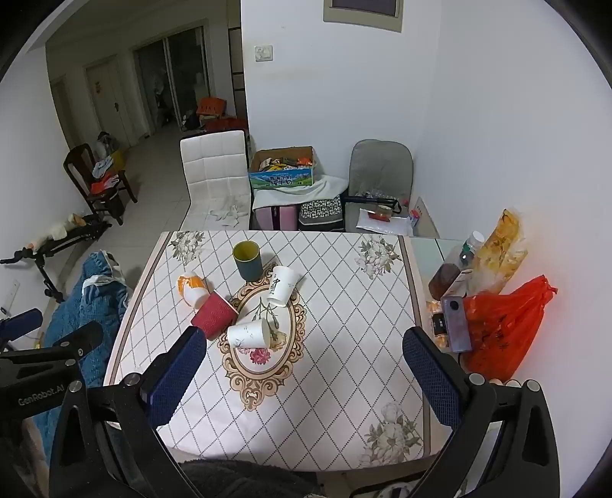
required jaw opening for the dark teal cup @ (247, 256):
6.5cm.
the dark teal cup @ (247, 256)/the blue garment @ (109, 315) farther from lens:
The blue garment.
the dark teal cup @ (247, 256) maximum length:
11.2cm.
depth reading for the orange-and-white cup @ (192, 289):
55.1cm.
